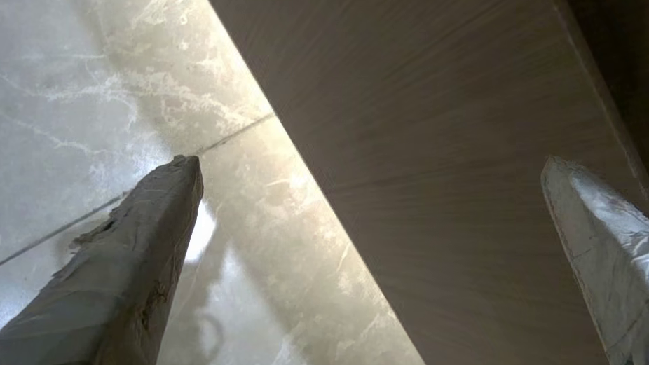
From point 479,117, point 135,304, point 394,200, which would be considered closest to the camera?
point 135,304

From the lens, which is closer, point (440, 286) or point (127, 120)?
point (440, 286)

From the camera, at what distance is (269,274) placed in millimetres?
553

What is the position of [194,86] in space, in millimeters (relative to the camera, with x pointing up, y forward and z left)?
(115, 545, 155)

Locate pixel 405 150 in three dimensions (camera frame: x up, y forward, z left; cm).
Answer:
(1.8, 24.5, -4.4)

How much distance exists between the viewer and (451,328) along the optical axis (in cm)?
31.6

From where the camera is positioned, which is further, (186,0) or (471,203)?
(186,0)

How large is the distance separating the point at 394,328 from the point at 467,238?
15.94 inches

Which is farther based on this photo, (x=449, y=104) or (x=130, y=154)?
(x=130, y=154)

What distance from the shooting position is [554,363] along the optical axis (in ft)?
0.779

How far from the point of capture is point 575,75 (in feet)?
0.471

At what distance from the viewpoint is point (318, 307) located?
22.45 inches

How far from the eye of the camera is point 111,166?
506 mm

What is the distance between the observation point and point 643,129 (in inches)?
5.42

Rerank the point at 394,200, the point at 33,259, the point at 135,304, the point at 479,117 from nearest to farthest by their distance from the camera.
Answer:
the point at 135,304 → the point at 479,117 → the point at 394,200 → the point at 33,259

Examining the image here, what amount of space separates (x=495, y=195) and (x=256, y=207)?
15.23 inches

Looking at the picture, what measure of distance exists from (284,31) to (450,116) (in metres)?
0.133

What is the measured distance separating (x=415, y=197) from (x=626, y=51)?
147 mm

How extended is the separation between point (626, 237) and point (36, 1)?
1.935 feet

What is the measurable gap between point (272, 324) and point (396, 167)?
1.164 ft

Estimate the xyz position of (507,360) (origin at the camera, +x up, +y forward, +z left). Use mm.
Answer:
(-113, 277, -116)

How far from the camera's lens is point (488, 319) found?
0.875 ft

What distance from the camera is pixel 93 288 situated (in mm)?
77
